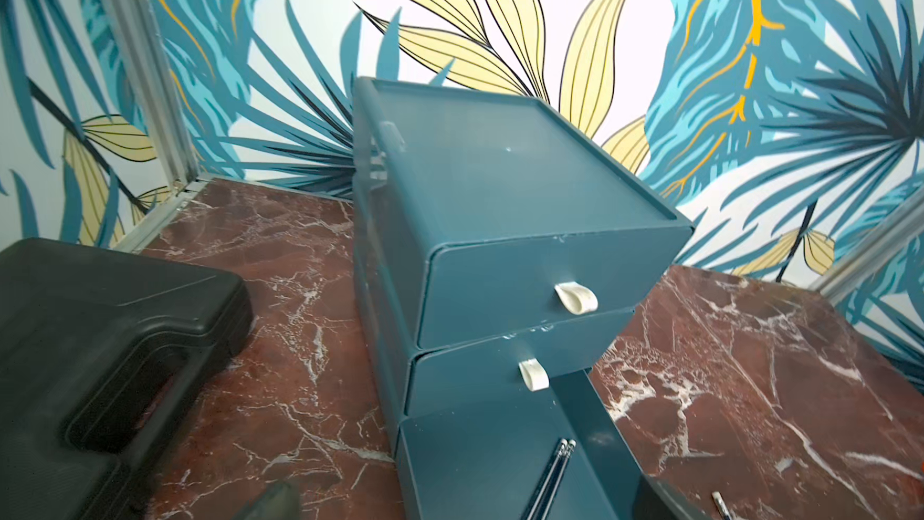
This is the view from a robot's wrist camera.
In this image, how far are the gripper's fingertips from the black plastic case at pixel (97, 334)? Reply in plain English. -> From the fingertips, the distance to the black plastic case at pixel (97, 334) comes to 320 mm.
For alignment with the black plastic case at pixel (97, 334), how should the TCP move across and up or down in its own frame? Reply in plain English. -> Aligning the claw with the black plastic case at pixel (97, 334) in the gripper's frame takes 273 mm to the left and 56 mm down.
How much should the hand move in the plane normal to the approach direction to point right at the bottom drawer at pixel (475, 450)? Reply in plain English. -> In gripper coordinates, pointing the fingers straight at the bottom drawer at pixel (475, 450) calls for a shift of 9 mm to the right and 181 mm down.
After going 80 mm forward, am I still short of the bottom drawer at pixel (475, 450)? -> Yes
